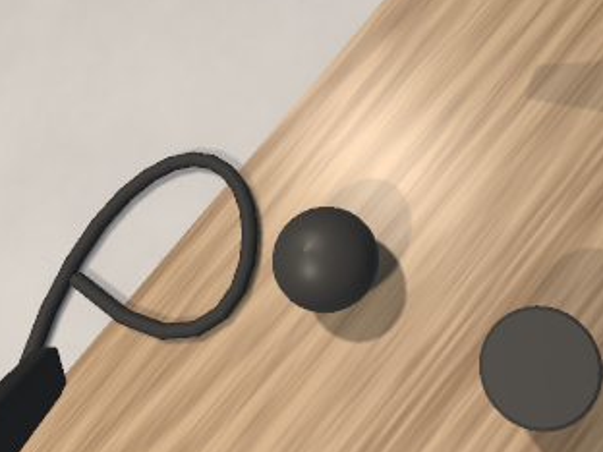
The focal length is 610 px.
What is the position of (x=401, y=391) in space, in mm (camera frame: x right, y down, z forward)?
(38, 62, 229)

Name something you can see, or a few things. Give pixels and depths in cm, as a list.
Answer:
- ball [325, 259]: 21.2 cm
- cylinder [540, 367]: 17.3 cm

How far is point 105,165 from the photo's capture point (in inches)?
12.12

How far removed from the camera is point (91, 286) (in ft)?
0.94

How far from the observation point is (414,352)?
231mm

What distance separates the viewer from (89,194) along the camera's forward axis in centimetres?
30.7

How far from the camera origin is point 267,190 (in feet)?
0.89

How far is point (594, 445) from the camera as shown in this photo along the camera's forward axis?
0.20 meters

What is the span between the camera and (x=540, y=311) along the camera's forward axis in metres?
0.18

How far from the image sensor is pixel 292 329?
252 millimetres

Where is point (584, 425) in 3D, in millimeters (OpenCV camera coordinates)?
(98, 70, 202)

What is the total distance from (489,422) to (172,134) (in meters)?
0.19
